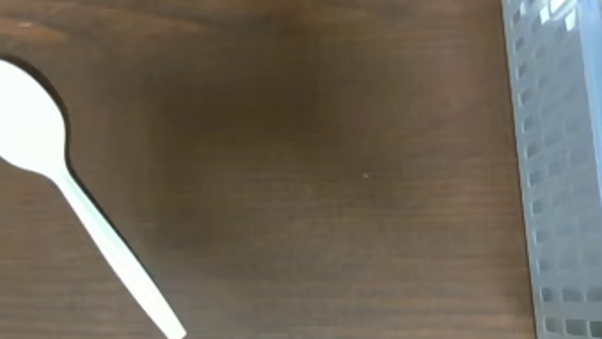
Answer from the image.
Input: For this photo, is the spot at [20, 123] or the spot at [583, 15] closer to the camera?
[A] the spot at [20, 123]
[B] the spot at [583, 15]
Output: [B]
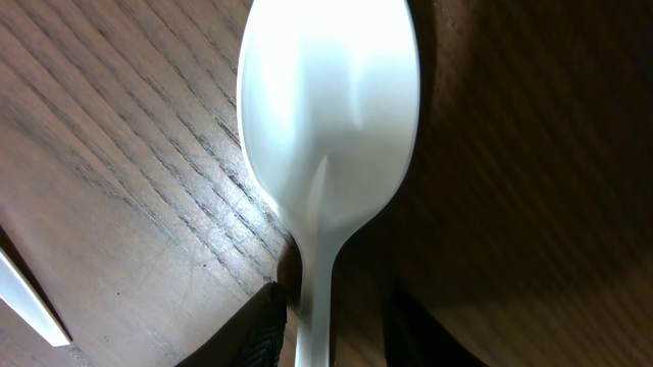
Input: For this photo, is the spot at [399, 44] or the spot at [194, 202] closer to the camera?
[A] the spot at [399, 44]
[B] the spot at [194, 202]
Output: [A]
